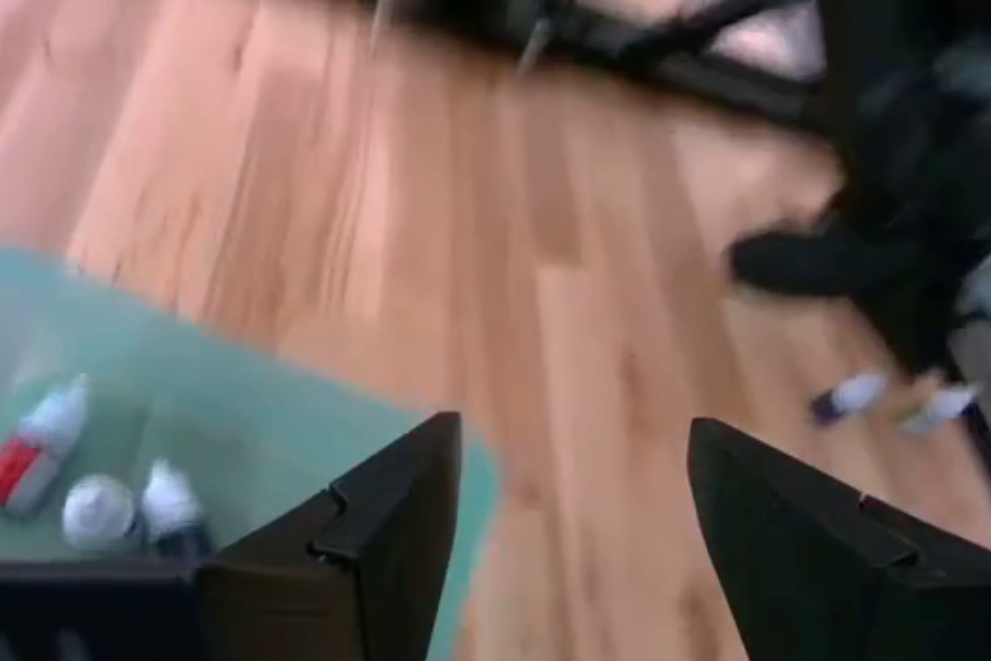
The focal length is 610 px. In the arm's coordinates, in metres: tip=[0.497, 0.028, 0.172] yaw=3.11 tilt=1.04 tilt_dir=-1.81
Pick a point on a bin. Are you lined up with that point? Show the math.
Bin: at (60, 465)
Going straight down, the gripper lands at: (422, 638)
Error right in the image ≈ -0.141 m
Error up in the image ≈ 0.046 m
Image right, in the arm's axes = (cos(yaw), sin(yaw)) = (cos(3.11), sin(3.11)) = (-1.000, 0.032)
Image up, in the arm's axes = (-sin(yaw), cos(yaw)) = (-0.032, -1.000)
Move = error right × image right + error up × image up = -0.141 × (-1.000, 0.032) + 0.046 × (-0.032, -1.000) = (0.140, -0.051) m
New position = tip + move = (0.497, 0.028) + (0.140, -0.051) = (0.637, -0.023) m
Distance to move = √(0.140² + (-0.051)²) = 0.149 m
Lined up (within 0.02 m)? 0.149 ≥ 0.02, so no
